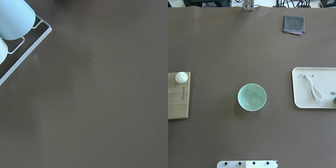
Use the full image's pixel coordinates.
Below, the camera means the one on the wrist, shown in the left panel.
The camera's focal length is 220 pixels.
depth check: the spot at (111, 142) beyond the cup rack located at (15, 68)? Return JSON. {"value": false}
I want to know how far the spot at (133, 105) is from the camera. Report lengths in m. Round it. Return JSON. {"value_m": 0.41}
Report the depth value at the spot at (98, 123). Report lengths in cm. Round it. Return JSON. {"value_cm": 41}
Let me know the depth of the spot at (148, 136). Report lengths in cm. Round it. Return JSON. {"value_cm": 39}
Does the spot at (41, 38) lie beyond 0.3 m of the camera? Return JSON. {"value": true}
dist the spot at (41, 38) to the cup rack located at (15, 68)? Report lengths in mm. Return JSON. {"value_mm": 83}
